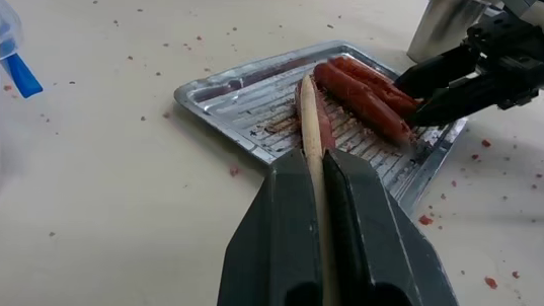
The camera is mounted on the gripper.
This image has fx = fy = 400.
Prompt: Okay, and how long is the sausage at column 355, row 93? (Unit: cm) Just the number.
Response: 8.4

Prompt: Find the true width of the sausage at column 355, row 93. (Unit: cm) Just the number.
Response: 1.8

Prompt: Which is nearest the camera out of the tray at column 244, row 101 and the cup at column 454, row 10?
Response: tray

